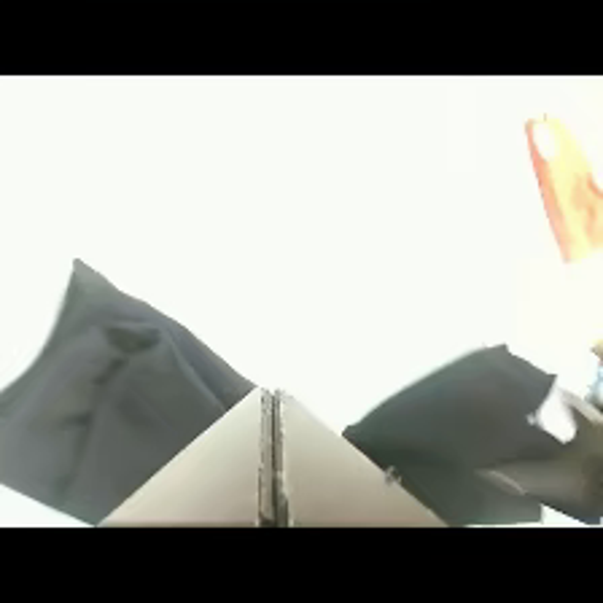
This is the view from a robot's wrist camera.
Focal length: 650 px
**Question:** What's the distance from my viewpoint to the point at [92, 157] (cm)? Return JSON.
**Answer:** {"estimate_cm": 52.6}

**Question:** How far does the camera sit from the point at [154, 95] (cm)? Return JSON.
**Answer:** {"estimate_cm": 57.5}

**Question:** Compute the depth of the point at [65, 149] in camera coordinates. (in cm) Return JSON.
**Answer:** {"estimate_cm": 51.1}

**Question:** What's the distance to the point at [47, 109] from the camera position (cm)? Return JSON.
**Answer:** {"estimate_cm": 50.3}

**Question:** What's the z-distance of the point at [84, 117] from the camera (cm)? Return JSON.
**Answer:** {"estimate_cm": 52.6}

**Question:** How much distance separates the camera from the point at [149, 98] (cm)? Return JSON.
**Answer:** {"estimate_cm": 57.1}

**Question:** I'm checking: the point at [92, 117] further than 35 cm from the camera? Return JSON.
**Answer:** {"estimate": true}

